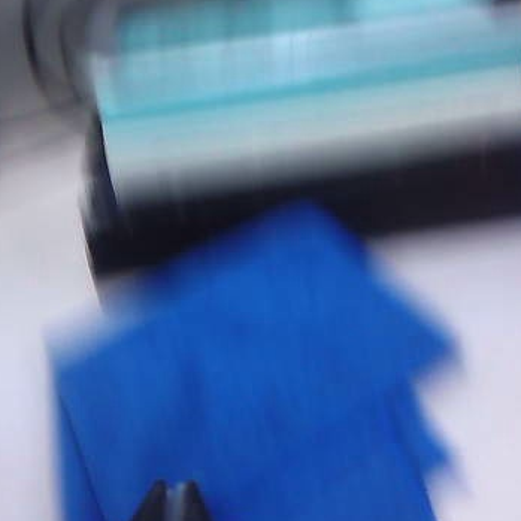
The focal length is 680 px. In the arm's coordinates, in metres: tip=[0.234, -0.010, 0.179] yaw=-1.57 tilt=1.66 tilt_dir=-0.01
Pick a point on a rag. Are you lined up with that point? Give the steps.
Rag: pixel (253, 391)
Where the gripper would land if it went straight down: below the image
Gap right in the image ≈ -0.010 m
Gap up in the image ≈ 0.179 m
Image right, in the arm's axes = (cos(yaw), sin(yaw)) = (cos(-1.57), sin(-1.57)) = (0.001, -1.000)
Image up, in the arm's axes = (-sin(yaw), cos(yaw)) = (1.000, 0.001)
Move = gap right × image right + gap up × image up = -0.010 × (0.001, -1.000) + 0.179 × (1.000, 0.001) = (0.179, 0.010) m
New position = tip + move = (0.234, -0.010) + (0.179, 0.010) = (0.413, 0.000) m
Length of the move = √(0.179² + 0.010²) = 0.179 m
Lined up (within 0.02 m)? 0.179 ≥ 0.02, so no
